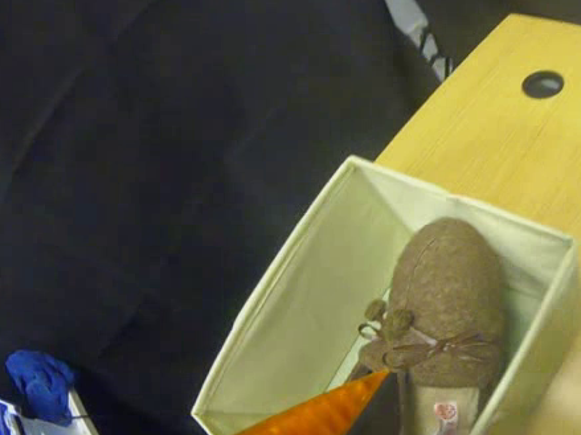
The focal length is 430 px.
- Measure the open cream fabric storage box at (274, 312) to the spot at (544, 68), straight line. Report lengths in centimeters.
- Approx. 49.7 centimeters
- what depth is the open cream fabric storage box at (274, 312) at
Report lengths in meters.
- Approx. 0.352 meters
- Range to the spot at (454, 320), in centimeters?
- Approx. 23.3 centimeters
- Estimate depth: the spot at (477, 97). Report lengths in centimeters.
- Approx. 52.9 centimeters
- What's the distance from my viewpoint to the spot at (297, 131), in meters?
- Approx. 0.916 meters
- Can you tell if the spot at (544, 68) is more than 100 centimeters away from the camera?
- No
